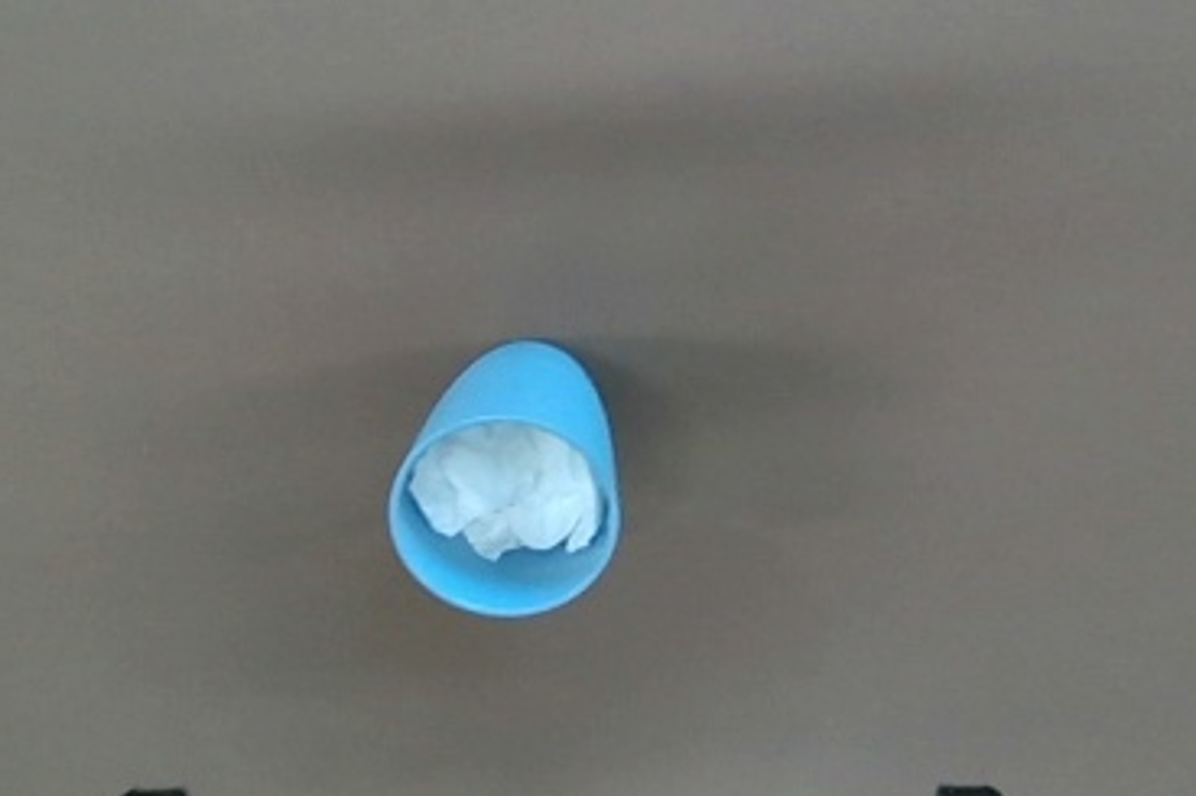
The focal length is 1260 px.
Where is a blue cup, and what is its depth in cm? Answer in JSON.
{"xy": [524, 381], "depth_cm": 46.0}
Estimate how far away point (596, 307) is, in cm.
51.7
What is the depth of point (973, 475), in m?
0.55
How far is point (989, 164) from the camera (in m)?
0.50
